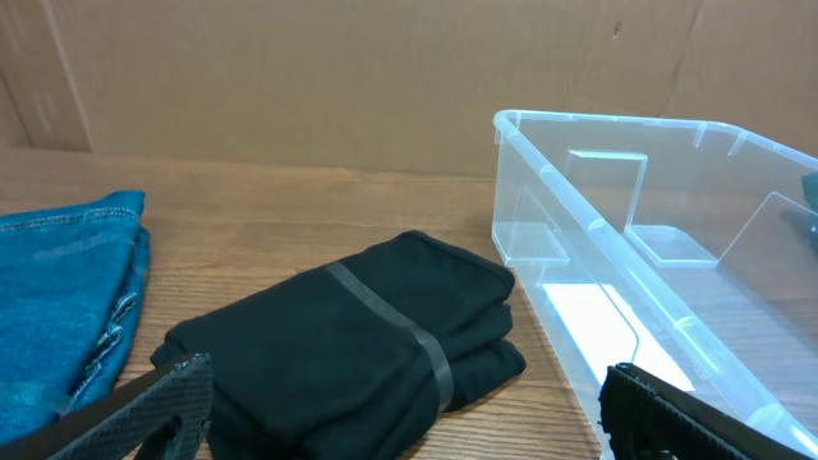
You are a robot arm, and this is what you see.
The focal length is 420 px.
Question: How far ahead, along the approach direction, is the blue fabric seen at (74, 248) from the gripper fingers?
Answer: 8.5 in

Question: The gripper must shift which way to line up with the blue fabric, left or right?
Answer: left

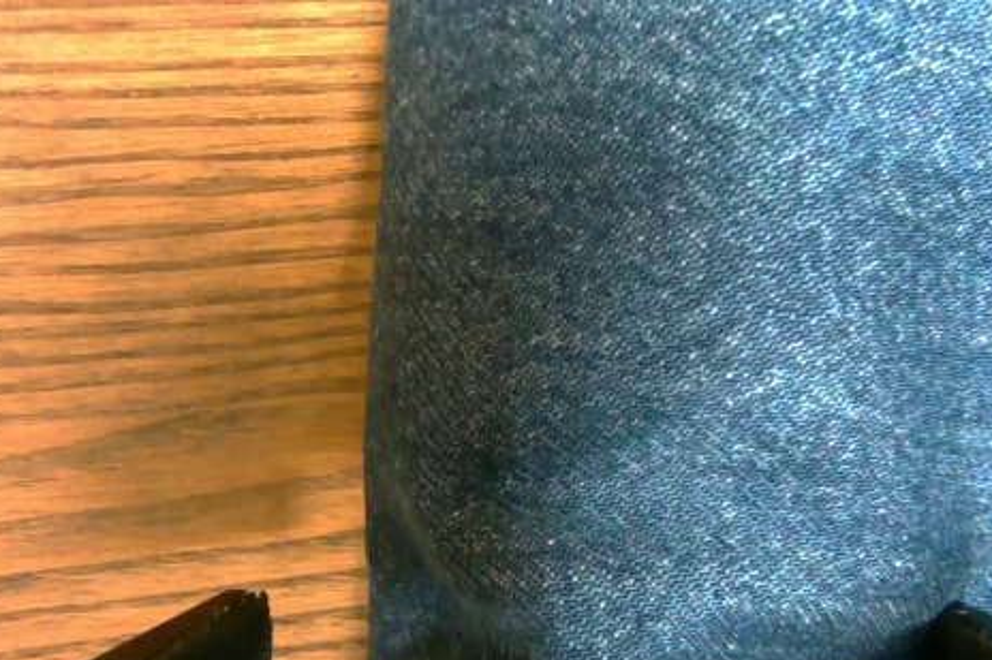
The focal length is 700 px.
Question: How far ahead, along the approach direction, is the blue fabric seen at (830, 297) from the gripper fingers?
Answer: 0.5 in

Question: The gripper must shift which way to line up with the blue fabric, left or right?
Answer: right

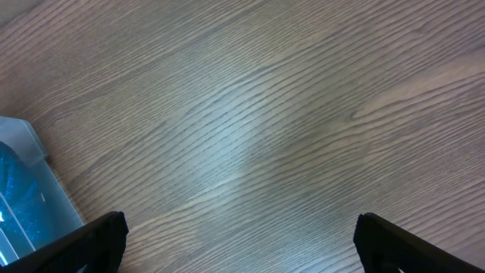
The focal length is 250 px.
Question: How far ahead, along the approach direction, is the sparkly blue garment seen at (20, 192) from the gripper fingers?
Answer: 7.2 in

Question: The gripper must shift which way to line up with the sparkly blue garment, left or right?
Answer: left

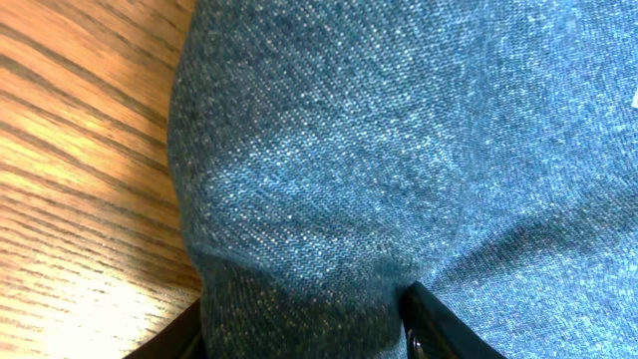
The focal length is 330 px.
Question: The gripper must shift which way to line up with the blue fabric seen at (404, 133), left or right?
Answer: right

